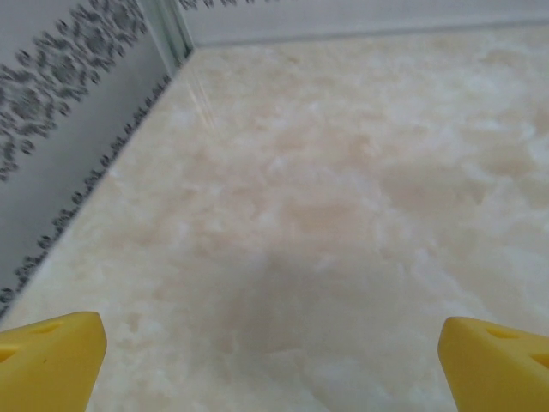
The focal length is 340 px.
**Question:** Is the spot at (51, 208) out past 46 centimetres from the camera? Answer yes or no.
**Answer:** No

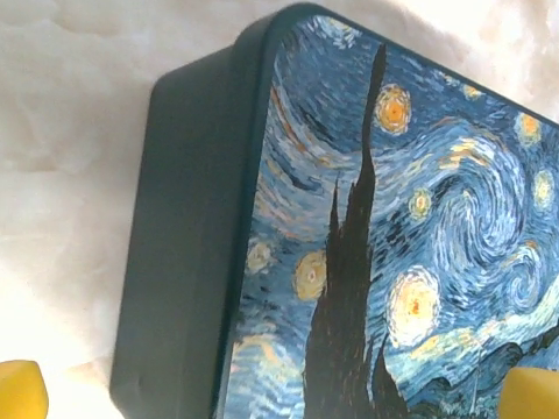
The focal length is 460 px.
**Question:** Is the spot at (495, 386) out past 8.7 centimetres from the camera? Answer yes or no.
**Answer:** Yes

